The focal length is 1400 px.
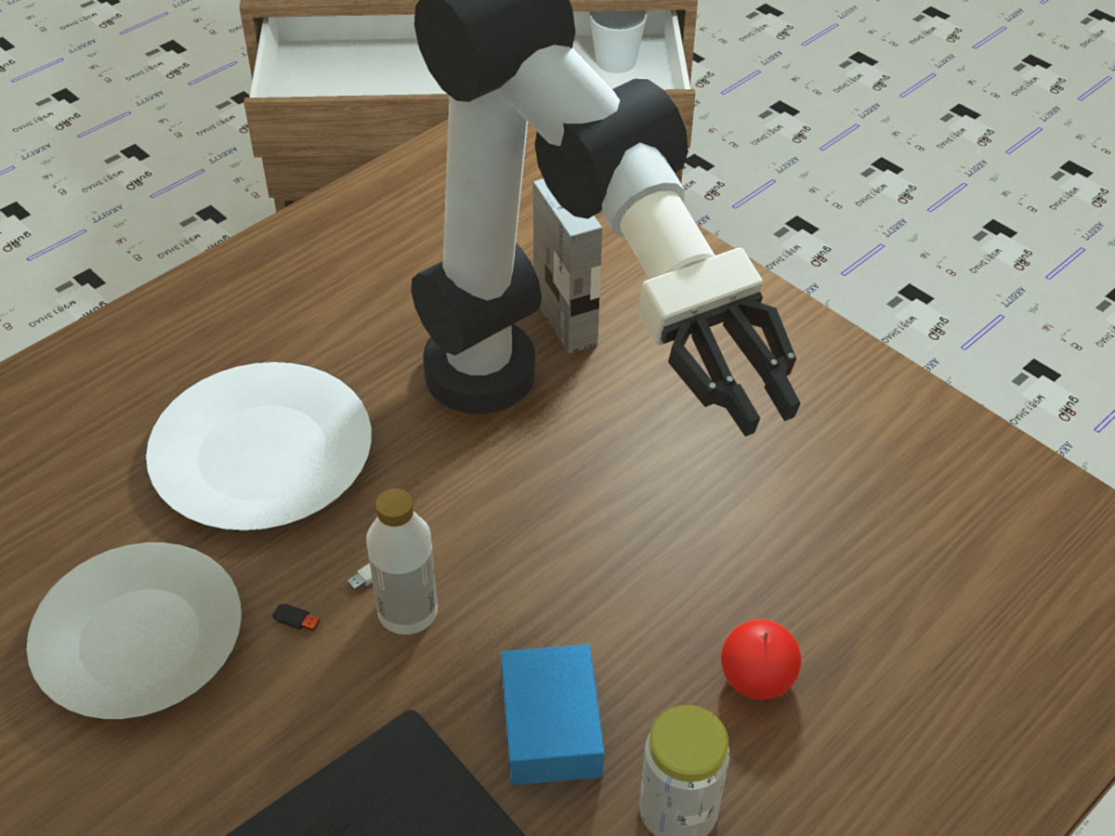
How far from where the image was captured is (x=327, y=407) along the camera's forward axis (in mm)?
1415

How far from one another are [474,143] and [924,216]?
1815 millimetres

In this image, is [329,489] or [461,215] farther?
[329,489]

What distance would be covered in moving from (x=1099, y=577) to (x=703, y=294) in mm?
501

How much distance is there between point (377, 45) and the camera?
2.30m

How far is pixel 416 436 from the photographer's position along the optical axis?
1.40 m

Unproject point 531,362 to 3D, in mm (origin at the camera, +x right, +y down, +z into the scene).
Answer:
(-27, -56, 1427)

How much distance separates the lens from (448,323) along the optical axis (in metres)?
1.34

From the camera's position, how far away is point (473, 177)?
1.21 meters

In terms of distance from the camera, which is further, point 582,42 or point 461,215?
point 582,42

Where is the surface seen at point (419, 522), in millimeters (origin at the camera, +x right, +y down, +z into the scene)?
(-115, 87, 1174)

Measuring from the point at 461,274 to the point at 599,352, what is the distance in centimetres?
23.1

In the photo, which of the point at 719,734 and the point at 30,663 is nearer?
the point at 719,734

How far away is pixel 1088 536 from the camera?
1325 millimetres

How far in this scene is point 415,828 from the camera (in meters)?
1.11

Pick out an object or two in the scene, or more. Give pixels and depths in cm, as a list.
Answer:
- plate (258, 446): 138.8 cm

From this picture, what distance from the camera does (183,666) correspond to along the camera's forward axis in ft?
3.99

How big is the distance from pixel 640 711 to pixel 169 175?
2023 mm
